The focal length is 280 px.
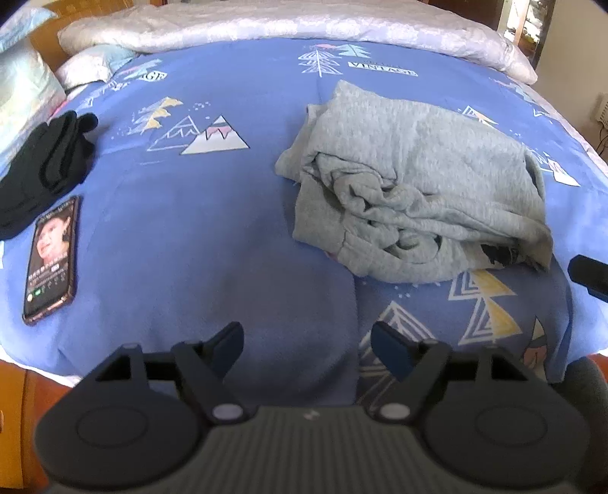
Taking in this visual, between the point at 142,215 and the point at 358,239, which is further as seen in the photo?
the point at 142,215

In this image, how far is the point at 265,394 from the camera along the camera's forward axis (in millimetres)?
166

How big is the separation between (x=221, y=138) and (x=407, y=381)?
36.0cm

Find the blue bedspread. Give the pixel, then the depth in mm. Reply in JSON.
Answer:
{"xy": [213, 227], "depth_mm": 245}

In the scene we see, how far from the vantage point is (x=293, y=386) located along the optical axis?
16.9cm

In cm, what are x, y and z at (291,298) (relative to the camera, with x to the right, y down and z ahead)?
(-1.4, 2.6, 20.4)

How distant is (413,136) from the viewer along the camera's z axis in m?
0.213

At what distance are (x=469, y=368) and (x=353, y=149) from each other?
17.4 cm

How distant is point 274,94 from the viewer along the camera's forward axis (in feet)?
1.362

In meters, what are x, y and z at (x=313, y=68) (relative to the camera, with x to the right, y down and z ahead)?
(0.005, -0.415, 0.503)

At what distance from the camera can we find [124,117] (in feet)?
1.273

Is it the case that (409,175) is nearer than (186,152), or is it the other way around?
(409,175)

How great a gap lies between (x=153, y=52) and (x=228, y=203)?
3.003 feet

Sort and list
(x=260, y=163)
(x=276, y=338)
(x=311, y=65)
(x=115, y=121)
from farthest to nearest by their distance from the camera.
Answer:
(x=311, y=65) → (x=115, y=121) → (x=260, y=163) → (x=276, y=338)

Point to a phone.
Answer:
(51, 258)

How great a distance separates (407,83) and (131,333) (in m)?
0.639

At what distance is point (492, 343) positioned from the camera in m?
0.181

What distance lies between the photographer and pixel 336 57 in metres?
0.557

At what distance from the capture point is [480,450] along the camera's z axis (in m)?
0.042

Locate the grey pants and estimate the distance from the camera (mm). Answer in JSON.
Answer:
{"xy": [414, 189], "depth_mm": 200}

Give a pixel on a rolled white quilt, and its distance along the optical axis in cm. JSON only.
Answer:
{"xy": [285, 22], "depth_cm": 63.9}
